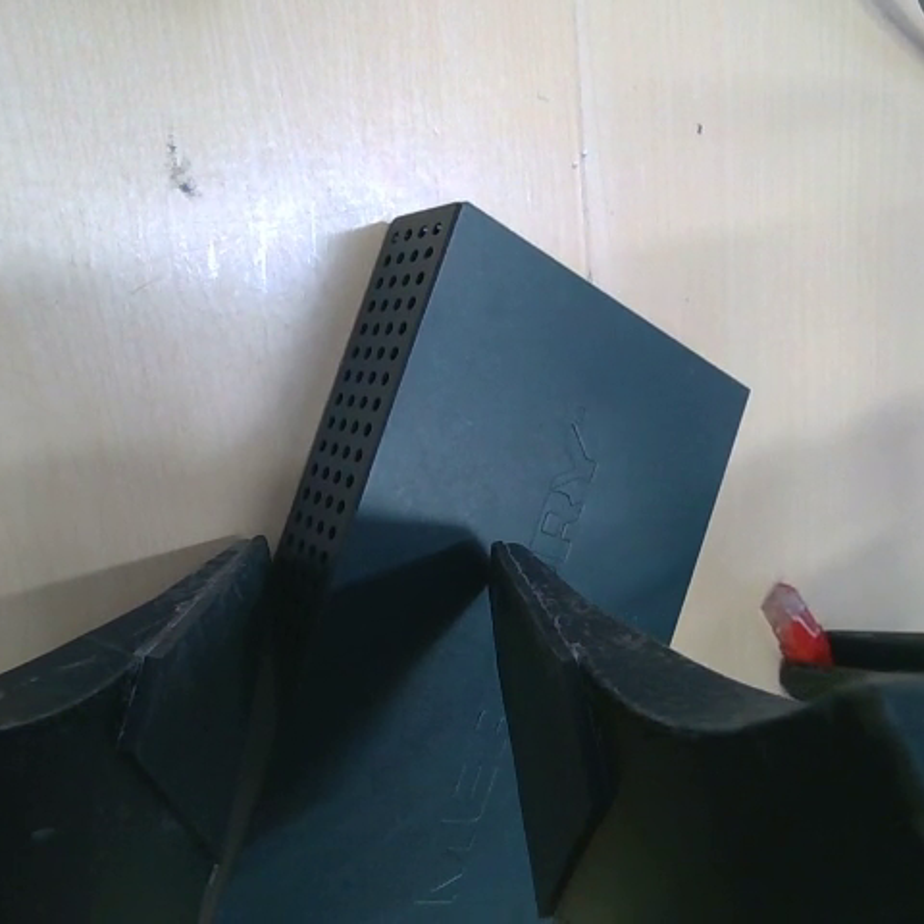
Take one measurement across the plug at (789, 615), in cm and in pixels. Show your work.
Physical span ≈ 3.0 cm
Edge pixels: (775, 586), (814, 664)
Apparent span = √((814 − 775)² + (664 − 586)²) = 87 px
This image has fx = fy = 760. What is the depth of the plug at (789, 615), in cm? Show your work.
Depth = focal length × physical span ÷ apparent span = 760 × 3.0 ÷ 87 = 26.2 cm
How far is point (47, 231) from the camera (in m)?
0.122
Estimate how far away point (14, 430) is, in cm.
12.4
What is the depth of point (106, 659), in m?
0.088
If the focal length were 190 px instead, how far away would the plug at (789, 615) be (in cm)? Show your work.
Depth = focal length × physical span ÷ apparent span = 190 × 3.0 ÷ 87 = 6.6 cm
